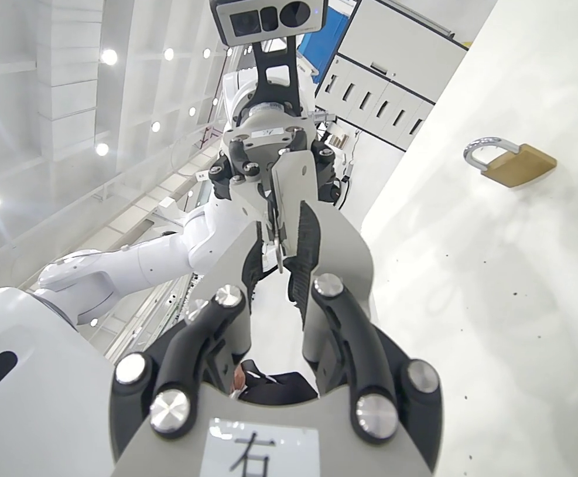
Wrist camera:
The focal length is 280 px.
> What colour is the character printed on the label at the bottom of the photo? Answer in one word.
Black
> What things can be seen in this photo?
A padlock on a white surface, robot grippers, a white robot arm, pale cabinets and ceiling lights.
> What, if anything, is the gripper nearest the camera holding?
The gripper nearest the camera isn't holding anything.
> Based on this photo, what's the distance between the surface at (190, 16) and the surface at (355, 75)? (Unit: centimetres) Roughly is fine. Write numbers in words.
Four hundred twenty-four centimetres
> Not the pixel distance, the real one: how far is the brass padlock at (519, 165) from the surface at (264, 357)? (Unit: centimetres) Roughly is fine. Write numbers in words.
Three hundred fifty-eight centimetres
> Has the surface at (355, 75) got more than 300 centimetres of space between it and the camera?
Nope
> How distant is the surface at (549, 320) from the white table at (500, 290)? (Unit: centimetres) Roughly is fine. Write numbers in words.
Five centimetres
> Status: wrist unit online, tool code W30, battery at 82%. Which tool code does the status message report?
Tool code W30
